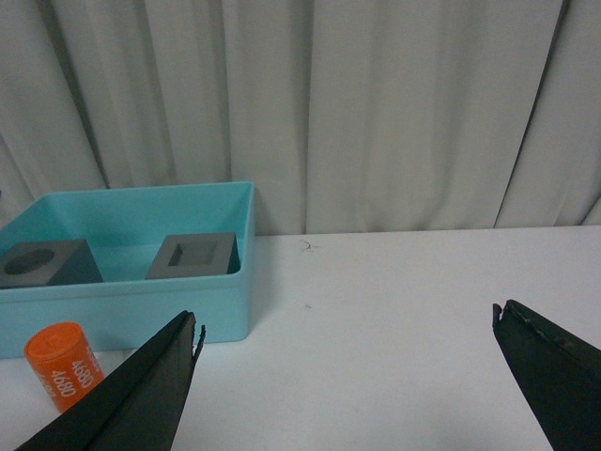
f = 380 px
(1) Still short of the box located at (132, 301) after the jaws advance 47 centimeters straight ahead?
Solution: no
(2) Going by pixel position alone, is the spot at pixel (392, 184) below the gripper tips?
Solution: No.
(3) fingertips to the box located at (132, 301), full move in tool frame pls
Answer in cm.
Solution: It's 18.0 centimeters to the left, 18.2 centimeters down and 21.5 centimeters forward.
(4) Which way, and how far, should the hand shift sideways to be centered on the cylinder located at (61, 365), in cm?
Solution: Probably 21.5 centimeters to the left.
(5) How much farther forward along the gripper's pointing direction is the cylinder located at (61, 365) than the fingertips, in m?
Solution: That'd be 0.141 meters.
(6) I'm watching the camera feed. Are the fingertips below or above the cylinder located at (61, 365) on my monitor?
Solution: The fingertips appear above the cylinder located at (61, 365) in the frame.
